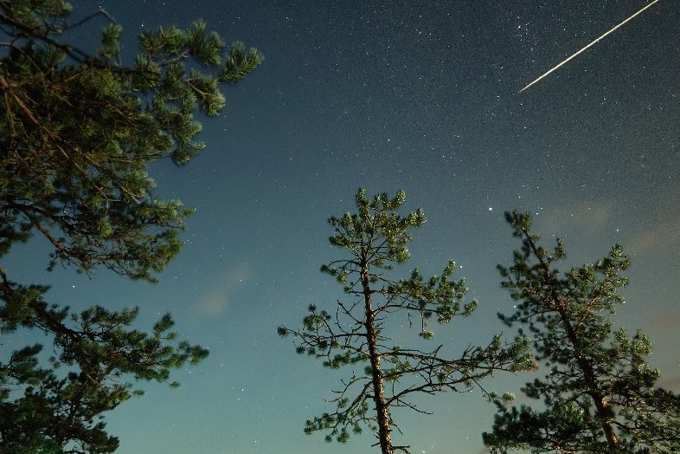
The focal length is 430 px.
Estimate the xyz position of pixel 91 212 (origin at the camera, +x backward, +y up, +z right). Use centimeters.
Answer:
(-868, 20, -492)

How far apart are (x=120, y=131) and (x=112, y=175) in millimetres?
1024

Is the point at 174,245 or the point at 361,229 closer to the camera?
the point at 174,245

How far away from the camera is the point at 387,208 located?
526 inches

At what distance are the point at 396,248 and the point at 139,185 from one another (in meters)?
8.05

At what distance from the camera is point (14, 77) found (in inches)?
185

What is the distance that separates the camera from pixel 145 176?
23.2 feet

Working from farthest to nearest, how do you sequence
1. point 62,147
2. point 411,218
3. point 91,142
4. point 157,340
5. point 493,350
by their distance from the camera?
point 411,218 > point 493,350 > point 157,340 > point 91,142 > point 62,147

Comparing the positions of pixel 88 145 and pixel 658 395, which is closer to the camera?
pixel 88 145

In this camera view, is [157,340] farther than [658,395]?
No

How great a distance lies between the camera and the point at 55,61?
5.05 m

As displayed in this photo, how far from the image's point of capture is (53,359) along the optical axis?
8.81m

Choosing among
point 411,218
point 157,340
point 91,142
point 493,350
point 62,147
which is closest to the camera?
point 62,147

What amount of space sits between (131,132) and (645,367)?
14.7m

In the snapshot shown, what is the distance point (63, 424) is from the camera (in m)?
9.20

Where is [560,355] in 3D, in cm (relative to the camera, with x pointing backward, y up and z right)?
(-1420, -443, 743)

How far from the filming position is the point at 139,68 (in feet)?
16.7

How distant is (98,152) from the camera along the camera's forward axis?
6.02 meters

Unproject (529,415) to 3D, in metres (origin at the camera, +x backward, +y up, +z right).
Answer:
(-11.36, -5.25, 5.21)

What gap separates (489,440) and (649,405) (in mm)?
5003

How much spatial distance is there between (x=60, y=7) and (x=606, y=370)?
51.8 feet

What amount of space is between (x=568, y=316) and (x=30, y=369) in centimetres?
1536

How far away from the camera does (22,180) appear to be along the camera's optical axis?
7.59 m
